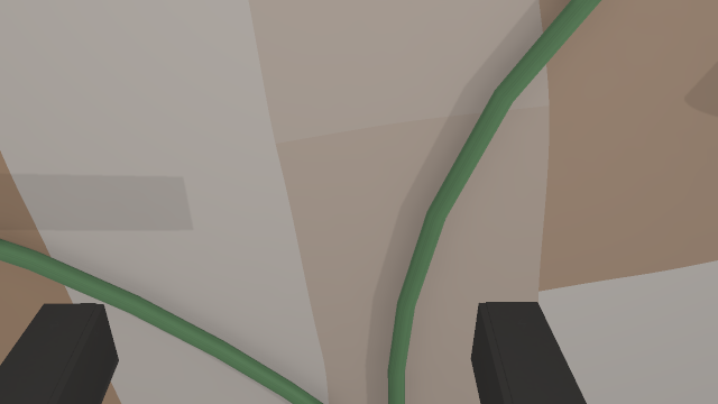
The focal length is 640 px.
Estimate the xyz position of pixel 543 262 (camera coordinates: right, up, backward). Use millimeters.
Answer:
(47, -15, -163)

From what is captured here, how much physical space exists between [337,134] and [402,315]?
52 mm

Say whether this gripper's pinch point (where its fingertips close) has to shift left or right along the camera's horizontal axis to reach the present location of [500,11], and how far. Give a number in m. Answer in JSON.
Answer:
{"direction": "right", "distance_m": 0.040}

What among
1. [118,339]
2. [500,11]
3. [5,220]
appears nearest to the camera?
[500,11]

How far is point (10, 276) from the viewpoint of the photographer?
0.16 meters

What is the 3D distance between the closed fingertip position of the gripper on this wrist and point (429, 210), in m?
0.05

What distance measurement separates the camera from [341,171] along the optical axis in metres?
0.15

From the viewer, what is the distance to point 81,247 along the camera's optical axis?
155mm

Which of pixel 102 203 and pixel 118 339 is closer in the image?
pixel 102 203

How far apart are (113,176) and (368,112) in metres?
0.06

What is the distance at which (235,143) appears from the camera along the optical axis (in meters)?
0.14

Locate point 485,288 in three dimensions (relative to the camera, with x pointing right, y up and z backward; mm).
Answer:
(33, -23, -167)

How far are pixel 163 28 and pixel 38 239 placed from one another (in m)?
0.06

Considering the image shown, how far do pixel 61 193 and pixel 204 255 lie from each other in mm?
35

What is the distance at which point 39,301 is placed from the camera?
0.534 ft

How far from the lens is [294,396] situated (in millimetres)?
178

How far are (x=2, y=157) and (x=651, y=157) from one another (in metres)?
0.15

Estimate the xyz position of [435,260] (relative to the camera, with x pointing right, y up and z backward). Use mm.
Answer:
(19, -15, -161)

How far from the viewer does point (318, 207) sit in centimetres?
15.2

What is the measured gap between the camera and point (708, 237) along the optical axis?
0.16m

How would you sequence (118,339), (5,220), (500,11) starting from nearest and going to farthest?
(500,11) < (5,220) < (118,339)

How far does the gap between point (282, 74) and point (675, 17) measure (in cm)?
8.2

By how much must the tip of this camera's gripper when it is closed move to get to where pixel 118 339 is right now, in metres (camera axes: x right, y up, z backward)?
(-0.052, -0.013, -0.053)

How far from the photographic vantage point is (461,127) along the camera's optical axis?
0.14 meters

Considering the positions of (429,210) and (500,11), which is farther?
(429,210)
